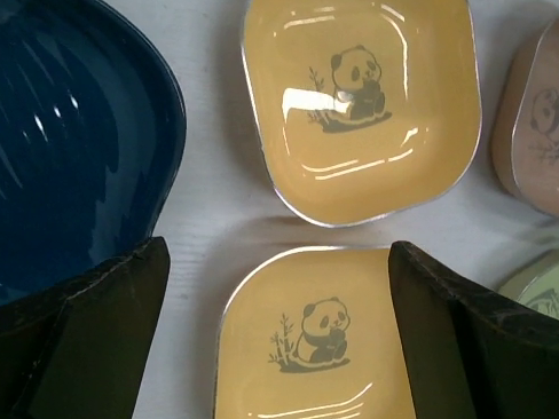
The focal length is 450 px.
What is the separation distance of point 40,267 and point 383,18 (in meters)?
0.234

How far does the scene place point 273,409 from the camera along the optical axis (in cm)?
28.4

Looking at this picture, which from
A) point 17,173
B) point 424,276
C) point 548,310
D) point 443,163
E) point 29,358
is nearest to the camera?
point 29,358

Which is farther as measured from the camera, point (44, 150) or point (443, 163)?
point (443, 163)

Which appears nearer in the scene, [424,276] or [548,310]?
[424,276]

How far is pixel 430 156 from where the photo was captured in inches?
11.22

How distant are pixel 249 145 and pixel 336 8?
0.094 m

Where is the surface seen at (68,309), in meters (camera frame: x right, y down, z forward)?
(-0.041, 0.020, 0.089)

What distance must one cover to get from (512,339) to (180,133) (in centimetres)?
17.6

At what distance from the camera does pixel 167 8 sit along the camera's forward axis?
0.230 m

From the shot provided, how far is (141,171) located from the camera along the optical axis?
21.6cm

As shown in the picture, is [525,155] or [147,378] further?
[525,155]

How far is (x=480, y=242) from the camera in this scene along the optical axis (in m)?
0.330

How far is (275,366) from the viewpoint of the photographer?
28.2cm

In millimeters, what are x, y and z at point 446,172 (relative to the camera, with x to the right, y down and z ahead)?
(103, -23, 274)

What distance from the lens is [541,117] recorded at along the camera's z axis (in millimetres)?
331

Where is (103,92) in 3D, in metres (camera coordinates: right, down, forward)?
(-0.082, -0.055, 0.210)

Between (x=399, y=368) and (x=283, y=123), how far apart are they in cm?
18.3

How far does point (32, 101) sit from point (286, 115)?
0.129m

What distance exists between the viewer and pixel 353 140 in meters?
0.277

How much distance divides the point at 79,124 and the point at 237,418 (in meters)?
0.188

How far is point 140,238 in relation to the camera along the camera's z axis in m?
0.216

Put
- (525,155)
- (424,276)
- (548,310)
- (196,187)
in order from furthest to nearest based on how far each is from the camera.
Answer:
(548,310) > (525,155) > (196,187) > (424,276)
